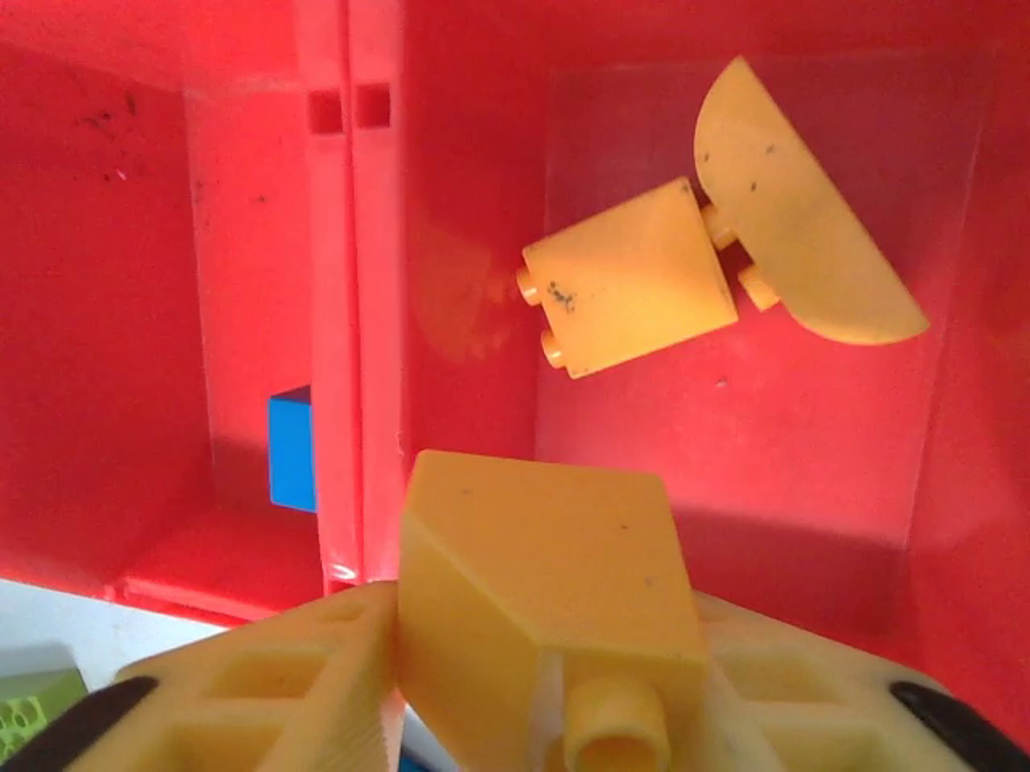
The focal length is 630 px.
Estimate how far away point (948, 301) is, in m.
0.14
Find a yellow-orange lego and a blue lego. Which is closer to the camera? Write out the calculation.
Yellow-orange lego: pixel (552, 644), depth ≈ 6.2 cm
Blue lego: pixel (292, 457), depth ≈ 17.4 cm
Compare the depths: 6.2 < 17.4
Closer: yellow-orange lego
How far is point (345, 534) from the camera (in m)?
0.12
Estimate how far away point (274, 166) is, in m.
0.20
